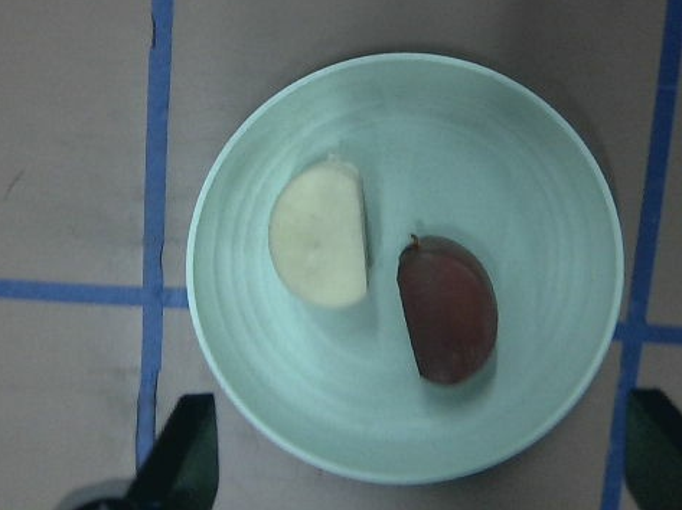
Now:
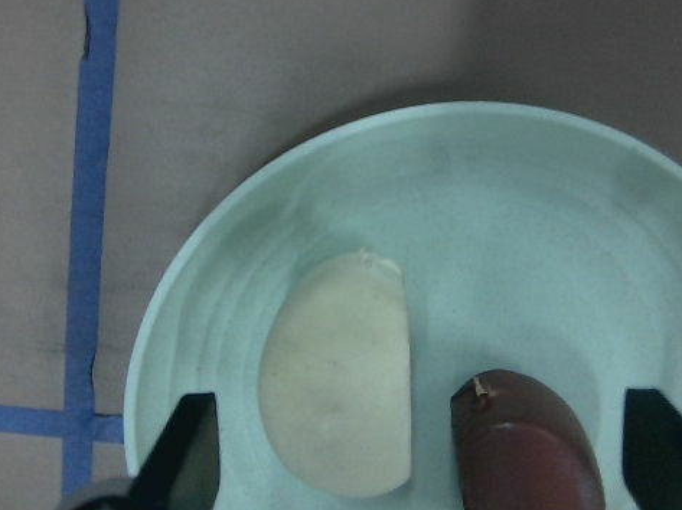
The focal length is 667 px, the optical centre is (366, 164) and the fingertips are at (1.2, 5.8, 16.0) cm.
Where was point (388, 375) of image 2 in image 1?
[347, 222]
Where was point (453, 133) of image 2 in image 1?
[383, 77]
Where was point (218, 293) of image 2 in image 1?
[242, 193]
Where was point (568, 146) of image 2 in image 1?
[456, 80]
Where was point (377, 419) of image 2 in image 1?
[342, 253]
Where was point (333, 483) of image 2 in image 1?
[317, 297]
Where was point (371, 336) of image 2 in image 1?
[336, 198]
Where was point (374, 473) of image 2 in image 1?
[342, 289]
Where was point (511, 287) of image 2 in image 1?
[433, 180]
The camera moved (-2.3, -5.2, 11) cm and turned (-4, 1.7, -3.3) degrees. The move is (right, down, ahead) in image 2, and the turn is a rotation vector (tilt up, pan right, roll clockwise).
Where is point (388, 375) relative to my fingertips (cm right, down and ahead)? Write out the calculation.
In image 1: (347, 222)
Lens distortion: small
Corrected for the turn = (347, 222) rotated by (4, -1.7, 3.3) degrees = (325, 174)
Shift in y = 174 - 375 = -201 px
Pixels from centre = 174 - 164 = 10 px
Depth = (focal length * move down - pixels from centre * move ahead) / shift = (667 * (-5.2) - 10 * 11) / (-201) = (-3468.4 - 110) / (-201) = -3578.4 / (-201) = 17.8 cm
Right of the camera = (x - centre x) * depth / focal length = (388 - 366) * 17.8 / 667 = 0.6 cm
Down from the camera = (y - centre y) * depth / focal length = (375 - 164) * 17.8 / 667 = 5.6 cm
From the fingertips = (right, down, depth) - fingertips = (0.6, 5.6, 17.8) - (1.2, 5.8, 16.0) = (-0.6, -0.2, 1.8) cm
Would closing now pinch that exact spot? no
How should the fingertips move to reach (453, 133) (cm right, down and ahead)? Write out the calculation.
In image 1: (383, 77)
Lens distortion: small
Corrected for the turn = (383, 77) rotated by (4, -1.7, 3.3) degrees = (370, 30)
Shift in y = 30 - 133 = -103 px
Pixels from centre = 30 - 164 = -134 px
Depth = (focal length * move down - pixels from centre * move ahead) / shift = (667 * (-5.2) - (-134) * 11) / (-103) = (-3468.4 - (-1474)) / (-103) = -1994.4 / (-103) = 19.4 cm
Right of the camera = (x - centre x) * depth / focal length = (453 - 366) * 19.4 / 667 = 2.5 cm
Down from the camera = (y - centre y) * depth / focal length = (133 - 164) * 19.4 / 667 = -0.9 cm
From the fingertips = (right, down, depth) - fingertips = (2.5, -0.9, 19.4) - (1.2, 5.8, 16.0) = (1.3, -6.7, 3.4) cm
Would closing now pinch that exact spot? no
